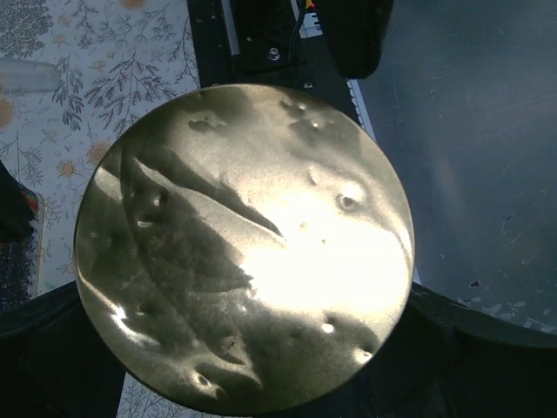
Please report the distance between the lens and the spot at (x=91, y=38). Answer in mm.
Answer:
I'd say 436mm.
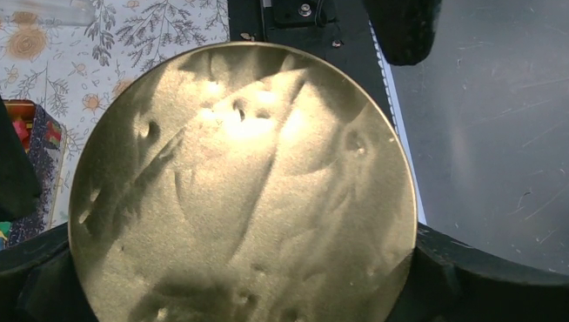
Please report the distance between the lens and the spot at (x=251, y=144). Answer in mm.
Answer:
I'd say 89mm.
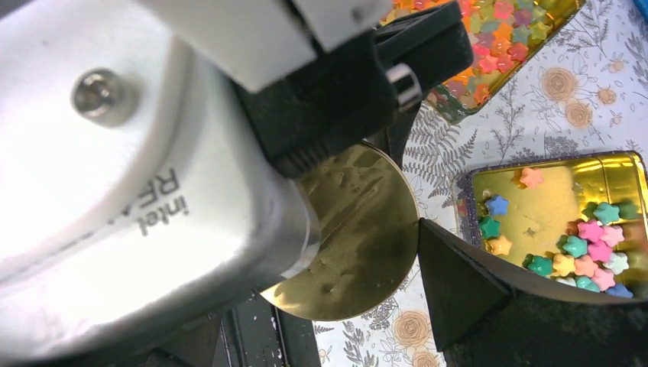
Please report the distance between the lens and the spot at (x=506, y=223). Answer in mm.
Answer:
I'd say 366mm.
